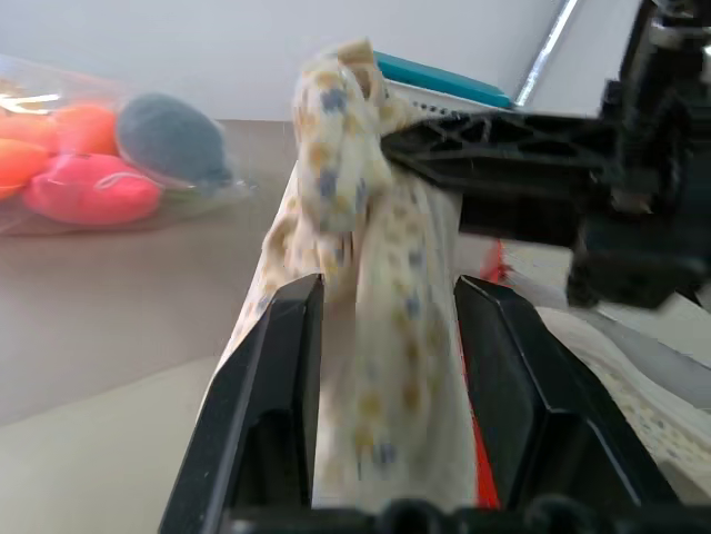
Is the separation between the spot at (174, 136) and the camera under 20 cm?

No.

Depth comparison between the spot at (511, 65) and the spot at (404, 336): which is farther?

spot at (511, 65)

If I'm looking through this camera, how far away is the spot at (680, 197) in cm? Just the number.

11.0

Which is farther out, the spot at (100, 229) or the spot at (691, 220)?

spot at (100, 229)

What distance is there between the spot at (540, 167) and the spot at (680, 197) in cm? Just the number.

3.5

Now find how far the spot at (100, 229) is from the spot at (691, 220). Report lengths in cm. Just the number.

32.8

